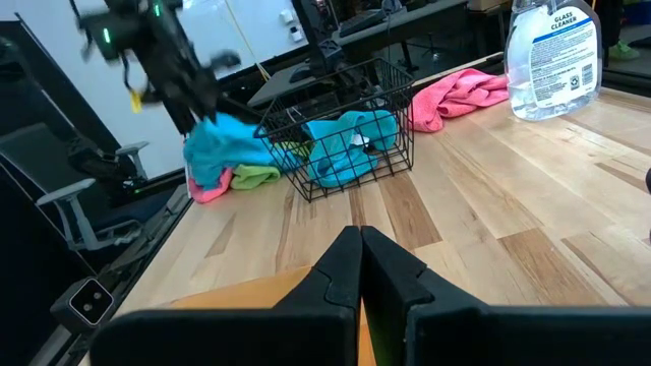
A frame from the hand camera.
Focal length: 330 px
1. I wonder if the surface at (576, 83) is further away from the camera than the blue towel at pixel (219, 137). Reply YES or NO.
NO
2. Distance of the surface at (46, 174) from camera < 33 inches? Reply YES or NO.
NO
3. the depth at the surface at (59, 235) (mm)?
approx. 2097 millimeters
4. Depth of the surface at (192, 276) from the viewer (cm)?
approx. 43.2 centimeters
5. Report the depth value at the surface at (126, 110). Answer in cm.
approx. 278.3 centimeters
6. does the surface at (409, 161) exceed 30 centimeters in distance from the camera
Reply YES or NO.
YES
